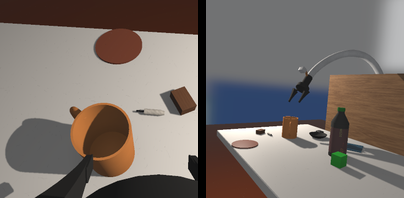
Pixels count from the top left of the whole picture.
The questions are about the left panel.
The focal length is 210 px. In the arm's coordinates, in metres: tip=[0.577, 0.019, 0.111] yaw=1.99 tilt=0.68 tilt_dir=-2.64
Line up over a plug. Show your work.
Plug: pixel (152, 111)
Going straight down, the gripper lands at: (142, 191)
Offset right in the image ~ 0.022 m
Offset up in the image ~ 0.127 m
Image right, in the arm's axes = (cos(yaw), sin(yaw)) = (cos(1.99), sin(1.99)) = (-0.407, 0.913)
Image up, in the arm's axes = (-sin(yaw), cos(yaw)) = (-0.913, -0.407)
Move = offset right * image right + offset up * image up = 0.022 * (-0.407, 0.913) + 0.127 * (-0.913, -0.407) = (-0.125, -0.032) m
Target = tip + move = (0.577, 0.019) + (-0.125, -0.032) = (0.452, -0.013) m
Distance to move = sqrt((-0.125)**2 + (-0.032)**2) = 0.129 m
Lined up to begin with (within 0.02 m)? 0.129 >= 0.02, so no
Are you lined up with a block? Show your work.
Block: pixel (182, 101)
Going straight down, the gripper lands at: (142, 191)
Offset right in the image ~ 0.074 m
Offset up in the image ~ 0.142 m
Image right, in the arm's axes = (cos(yaw), sin(yaw)) = (cos(1.99), sin(1.99)) = (-0.407, 0.913)
Image up, in the arm's axes = (-sin(yaw), cos(yaw)) = (-0.913, -0.407)
Move = offset right * image right + offset up * image up = 0.074 * (-0.407, 0.913) + 0.142 * (-0.913, -0.407) = (-0.160, 0.010) m
Target = tip + move = (0.577, 0.019) + (-0.160, 0.010) = (0.417, 0.029) m
Distance to move = sqrt((-0.160)**2 + 0.010**2) = 0.160 m
Lined up (within 0.02 m)? 0.160 >= 0.02, so no
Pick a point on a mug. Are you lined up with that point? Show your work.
Mug: pixel (104, 137)
Going straight down, the gripper lands at: (142, 191)
Offset right in the image ~ -0.062 m
Offset up in the image ~ 0.085 m
Image right, in the arm's axes = (cos(yaw), sin(yaw)) = (cos(1.99), sin(1.99)) = (-0.407, 0.913)
Image up, in the arm's axes = (-sin(yaw), cos(yaw)) = (-0.913, -0.407)
Move = offset right * image right + offset up * image up = -0.062 * (-0.407, 0.913) + 0.085 * (-0.913, -0.407) = (-0.052, -0.091) m
Target = tip + move = (0.577, 0.019) + (-0.052, -0.091) = (0.525, -0.072) m
Distance to move = sqrt((-0.052)**2 + (-0.091)**2) = 0.105 m
Lined up (within 0.02 m)? 0.105 >= 0.02, so no
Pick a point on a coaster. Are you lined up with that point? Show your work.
Coaster: pixel (118, 46)
Going straight down, the gripper lands at: (142, 191)
Offset right in the image ~ -0.041 m
Offset up in the image ~ 0.294 m
Image right, in the arm's axes = (cos(yaw), sin(yaw)) = (cos(1.99), sin(1.99)) = (-0.407, 0.913)
Image up, in the arm's axes = (-sin(yaw), cos(yaw)) = (-0.913, -0.407)
Move = offset right * image right + offset up * image up = -0.041 * (-0.407, 0.913) + 0.294 * (-0.913, -0.407) = (-0.252, -0.157) m
Target = tip + move = (0.577, 0.019) + (-0.252, -0.157) = (0.325, -0.138) m
Distance to move = sqrt((-0.252)**2 + (-0.157)**2) = 0.297 m
Lined up (within 0.02 m)? 0.297 >= 0.02, so no
